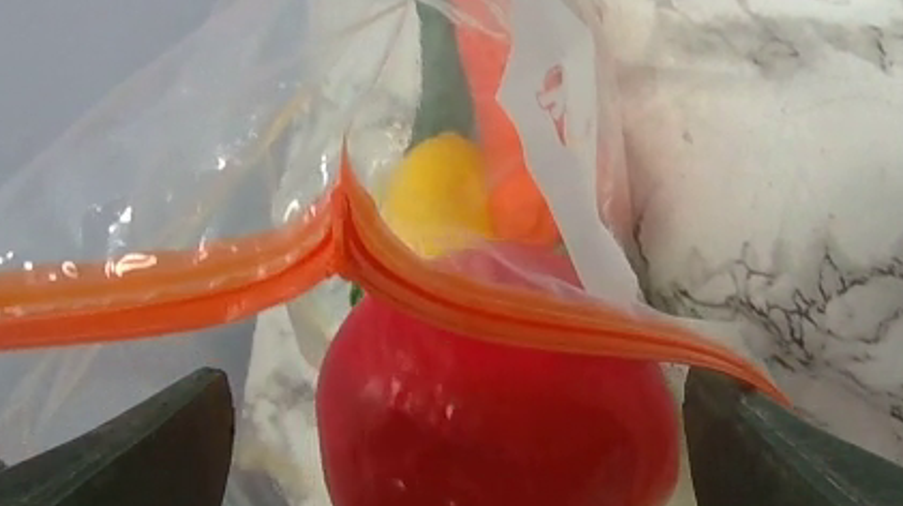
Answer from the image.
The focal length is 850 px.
fingertips to the red tomato: 14 mm
